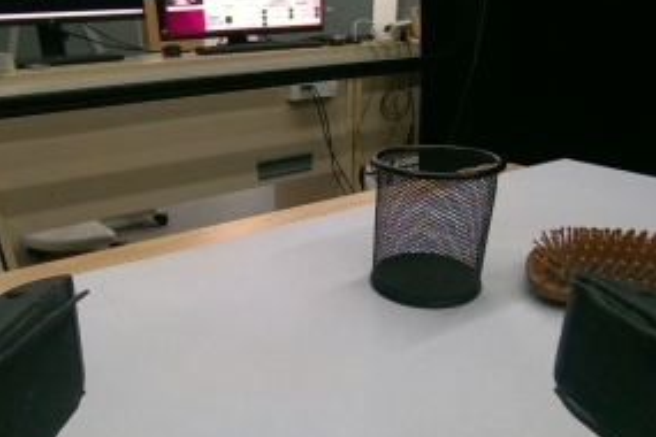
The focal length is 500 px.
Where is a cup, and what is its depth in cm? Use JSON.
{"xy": [436, 178], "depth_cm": 31.5}
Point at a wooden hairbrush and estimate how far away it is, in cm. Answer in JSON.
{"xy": [641, 256], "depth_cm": 35.7}
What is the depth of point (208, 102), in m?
1.481
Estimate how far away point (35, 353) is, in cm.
7.4
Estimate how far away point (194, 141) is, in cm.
151.5
